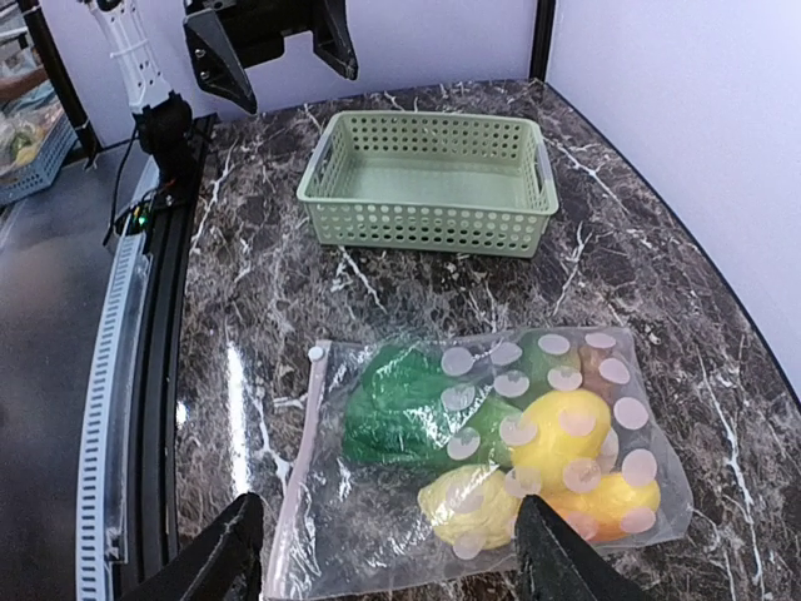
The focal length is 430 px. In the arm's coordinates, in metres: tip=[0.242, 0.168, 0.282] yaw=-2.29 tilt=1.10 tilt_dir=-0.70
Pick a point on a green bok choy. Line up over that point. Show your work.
Green bok choy: pixel (401, 420)
Going straight down, the gripper lands at: (403, 564)
Gap right in the picture ≈ 0.001 m
Gap up in the picture ≈ 0.108 m
Picture right, in the arm's axes = (cos(yaw), sin(yaw)) = (cos(-2.29), sin(-2.29)) = (-0.659, -0.752)
Picture up, in the arm's axes = (-sin(yaw), cos(yaw)) = (0.752, -0.659)
Move = gap right × picture right + gap up × picture up = 0.001 × (-0.659, -0.752) + 0.108 × (0.752, -0.659) = (0.081, -0.072) m
New position = tip + move = (0.242, 0.168) + (0.081, -0.072) = (0.323, 0.096) m
Distance to move = √(0.081² + (-0.072)²) = 0.108 m
Already lined up (within 0.02 m)? 0.108 ≥ 0.02, so no
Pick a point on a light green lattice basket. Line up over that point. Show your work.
Light green lattice basket: pixel (426, 229)
Going straight down, the gripper lands at: (403, 564)
Gap right in the picture ≈ 0.034 m
Gap up in the picture ≈ 0.346 m
Picture right, in the arm's axes = (cos(yaw), sin(yaw)) = (cos(-2.29), sin(-2.29)) = (-0.659, -0.752)
Picture up, in the arm's axes = (-sin(yaw), cos(yaw)) = (0.752, -0.659)
Move = gap right × picture right + gap up × picture up = 0.034 × (-0.659, -0.752) + 0.346 × (0.752, -0.659) = (0.238, -0.254) m
New position = tip + move = (0.242, 0.168) + (0.238, -0.254) = (0.480, -0.086) m
Distance to move = √(0.238² + (-0.254)²) = 0.348 m
Already lined up (within 0.02 m)? 0.348 ≥ 0.02, so no
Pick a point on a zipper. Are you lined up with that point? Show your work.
Zipper: pixel (297, 470)
Going straight down, the gripper lands at: (403, 564)
Gap right in the picture ≈ -0.096 m
Gap up in the picture ≈ 0.085 m
Picture right, in the arm's axes = (cos(yaw), sin(yaw)) = (cos(-2.29), sin(-2.29)) = (-0.659, -0.752)
Picture up, in the arm's axes = (-sin(yaw), cos(yaw)) = (0.752, -0.659)
Move = gap right × picture right + gap up × picture up = -0.096 × (-0.659, -0.752) + 0.085 × (0.752, -0.659) = (0.127, 0.016) m
New position = tip + move = (0.242, 0.168) + (0.127, 0.016) = (0.369, 0.184) m
Distance to move = √(0.127² + 0.016²) = 0.128 m
Lined up (within 0.02 m)? 0.128 ≥ 0.02, so no
